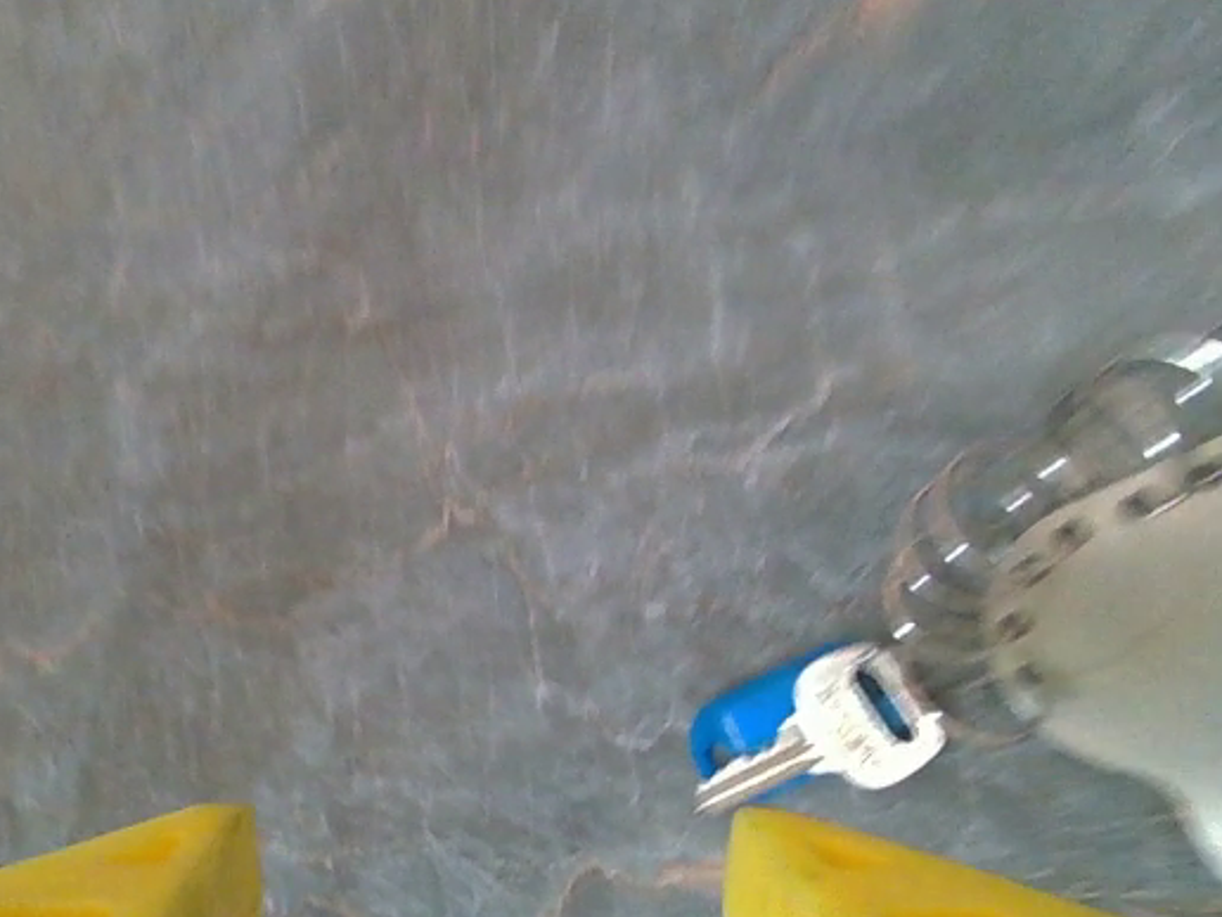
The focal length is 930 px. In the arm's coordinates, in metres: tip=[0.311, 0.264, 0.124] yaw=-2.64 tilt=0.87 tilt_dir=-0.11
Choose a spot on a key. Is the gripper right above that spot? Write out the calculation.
Key: at (858, 723)
Spot straight below the gripper: (891, 694)
Error right in the image: about -0.006 m
Error up in the image: about -0.006 m
Image right, in the arm's axes = (cos(yaw), sin(yaw)) = (cos(-2.64), sin(-2.64)) = (-0.877, -0.481)
Image up, in the arm's axes = (-sin(yaw), cos(yaw)) = (0.481, -0.877)
Move = error right * image right + error up * image up = -0.006 * (-0.877, -0.481) + (-0.006) * (0.481, -0.877) = (0.002, 0.008) m
Target = tip + move = (0.311, 0.264) + (0.002, 0.008) = (0.313, 0.272) m
Length of the move = sqrt(0.002^2 + 0.008^2) = 0.008 m
Lined up (within 0.02 m)? 0.008 < 0.02, so yes
